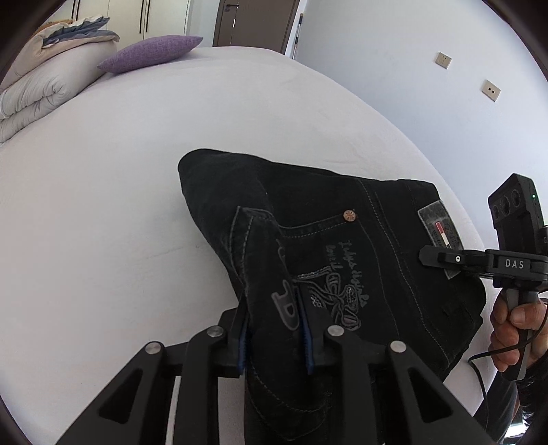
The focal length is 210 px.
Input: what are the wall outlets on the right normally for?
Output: They're for plugging in electrical devices to get power.
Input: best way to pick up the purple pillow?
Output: Pinch it by an edge or corner and lift, since it's soft and will squash.
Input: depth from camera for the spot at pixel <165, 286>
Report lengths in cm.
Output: approximately 14.3 centimetres
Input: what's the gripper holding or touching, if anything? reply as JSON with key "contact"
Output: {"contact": "black denim garment"}
